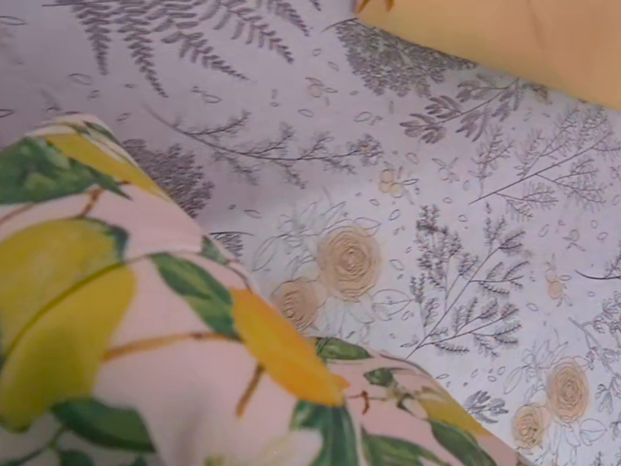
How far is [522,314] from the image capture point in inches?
12.59

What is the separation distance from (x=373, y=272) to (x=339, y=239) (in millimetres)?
27

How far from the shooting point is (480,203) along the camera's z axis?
1.040 ft

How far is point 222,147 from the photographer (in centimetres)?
26.6

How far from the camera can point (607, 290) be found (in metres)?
0.348

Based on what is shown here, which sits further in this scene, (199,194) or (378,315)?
(378,315)

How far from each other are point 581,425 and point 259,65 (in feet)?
0.987

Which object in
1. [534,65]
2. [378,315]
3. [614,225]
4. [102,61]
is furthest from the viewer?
[614,225]

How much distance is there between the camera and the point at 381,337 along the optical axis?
285mm

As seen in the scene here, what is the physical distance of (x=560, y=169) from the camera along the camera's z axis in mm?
343

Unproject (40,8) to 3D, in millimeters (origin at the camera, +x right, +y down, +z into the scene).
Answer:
(-121, -95, 244)

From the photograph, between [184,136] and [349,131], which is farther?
[349,131]

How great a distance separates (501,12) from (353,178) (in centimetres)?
13.6

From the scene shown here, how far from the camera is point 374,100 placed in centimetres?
29.7

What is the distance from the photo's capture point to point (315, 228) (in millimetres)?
278

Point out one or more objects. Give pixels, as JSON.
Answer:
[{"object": "lemon skirt", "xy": [125, 391]}]

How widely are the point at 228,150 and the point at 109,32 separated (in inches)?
2.94

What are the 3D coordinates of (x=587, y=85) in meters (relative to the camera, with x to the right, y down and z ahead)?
(0.192, -0.096, 0.332)
